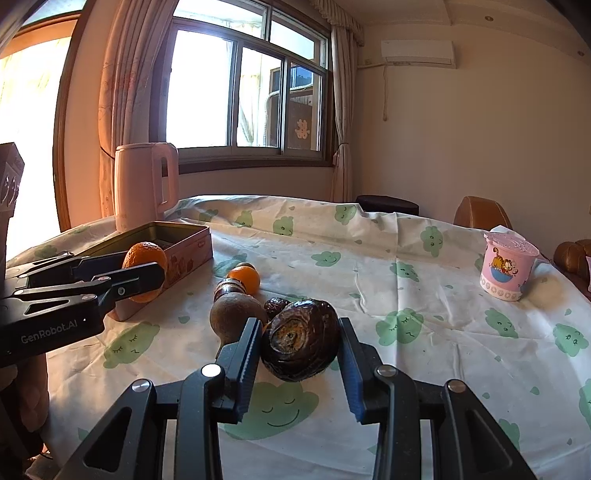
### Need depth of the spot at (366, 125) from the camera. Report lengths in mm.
2383 millimeters.

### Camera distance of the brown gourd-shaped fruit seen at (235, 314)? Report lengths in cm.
18 centimeters.

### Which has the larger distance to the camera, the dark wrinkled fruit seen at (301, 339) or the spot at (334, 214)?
The spot at (334, 214).

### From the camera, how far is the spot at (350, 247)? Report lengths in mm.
423 millimeters.

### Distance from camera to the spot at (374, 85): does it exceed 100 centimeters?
Yes.

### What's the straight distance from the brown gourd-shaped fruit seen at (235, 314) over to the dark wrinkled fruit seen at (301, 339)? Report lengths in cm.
9 centimeters.

